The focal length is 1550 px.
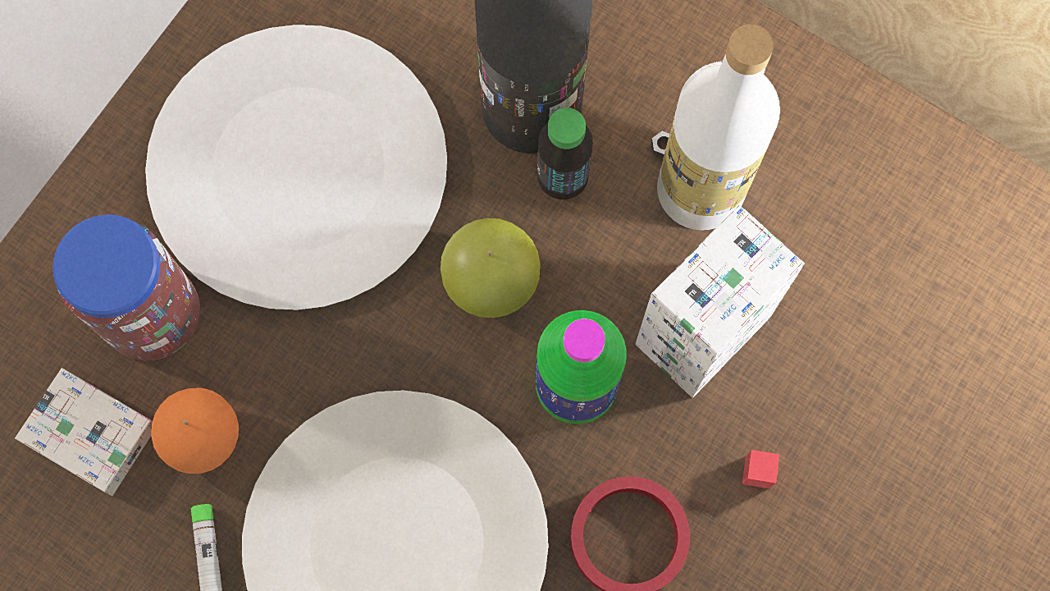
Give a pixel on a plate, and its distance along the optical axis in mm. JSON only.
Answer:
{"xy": [296, 167], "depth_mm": 1339}

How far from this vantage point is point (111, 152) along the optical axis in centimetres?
134.6

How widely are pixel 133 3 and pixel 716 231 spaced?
1.203m

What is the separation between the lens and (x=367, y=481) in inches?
49.98

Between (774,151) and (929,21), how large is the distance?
0.621ft

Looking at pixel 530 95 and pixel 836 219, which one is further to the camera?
pixel 836 219

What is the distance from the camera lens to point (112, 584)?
4.107 ft

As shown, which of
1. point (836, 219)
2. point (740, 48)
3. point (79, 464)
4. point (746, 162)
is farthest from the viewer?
point (836, 219)

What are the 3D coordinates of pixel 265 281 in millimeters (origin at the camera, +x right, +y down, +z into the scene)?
(-219, -12, 1305)

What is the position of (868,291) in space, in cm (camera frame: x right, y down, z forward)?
(29.2, -0.3, 131.6)

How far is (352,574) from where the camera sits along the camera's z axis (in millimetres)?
1250

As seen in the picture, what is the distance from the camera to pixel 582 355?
113.3 cm

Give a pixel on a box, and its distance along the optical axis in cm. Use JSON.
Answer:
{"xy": [716, 300], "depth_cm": 114.0}

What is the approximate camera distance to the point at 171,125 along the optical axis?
1.339m

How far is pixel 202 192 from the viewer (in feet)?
4.361

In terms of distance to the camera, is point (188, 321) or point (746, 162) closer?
point (746, 162)

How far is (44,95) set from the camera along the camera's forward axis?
2056mm

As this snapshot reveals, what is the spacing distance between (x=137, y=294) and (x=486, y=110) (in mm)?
337

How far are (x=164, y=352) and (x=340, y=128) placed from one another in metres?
0.246
